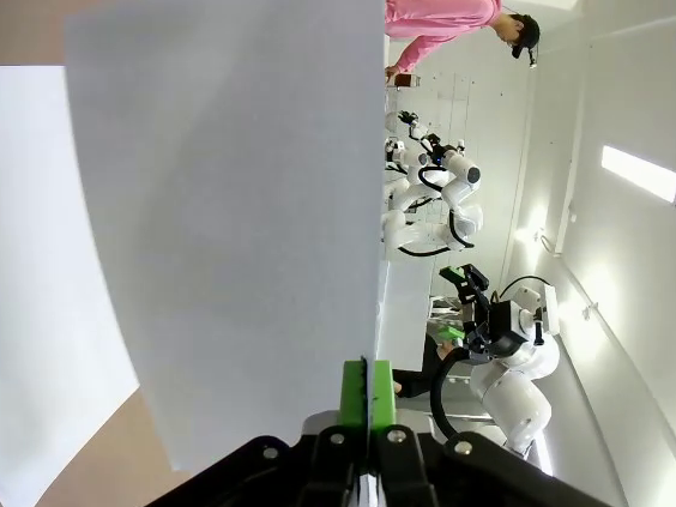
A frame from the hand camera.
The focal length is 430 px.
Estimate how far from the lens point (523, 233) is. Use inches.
about 180.5 in
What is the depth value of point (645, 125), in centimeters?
about 206.4 cm
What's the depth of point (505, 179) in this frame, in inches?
about 187.8 in
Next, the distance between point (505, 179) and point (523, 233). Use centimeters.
about 68.4 cm
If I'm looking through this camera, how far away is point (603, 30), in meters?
about 2.499 m
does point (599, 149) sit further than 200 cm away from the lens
yes
